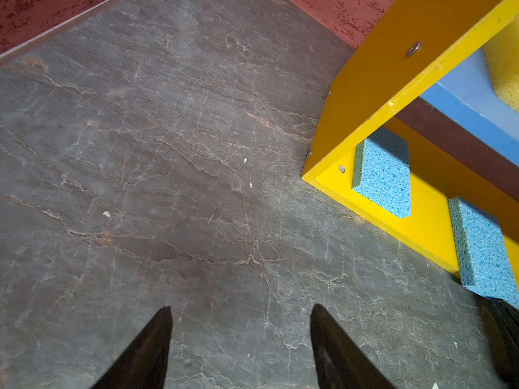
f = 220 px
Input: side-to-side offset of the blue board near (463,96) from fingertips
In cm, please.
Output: 15.1 cm right.
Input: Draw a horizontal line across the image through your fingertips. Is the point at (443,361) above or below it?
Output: Below.
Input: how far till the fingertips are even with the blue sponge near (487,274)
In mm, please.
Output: About 132 mm.
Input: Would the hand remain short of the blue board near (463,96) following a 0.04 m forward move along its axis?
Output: Yes.
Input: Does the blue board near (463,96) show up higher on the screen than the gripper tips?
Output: Yes.
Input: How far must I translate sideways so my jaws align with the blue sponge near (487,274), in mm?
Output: 303 mm right.
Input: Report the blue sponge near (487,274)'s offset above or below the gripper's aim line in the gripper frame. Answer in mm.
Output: 116 mm down.
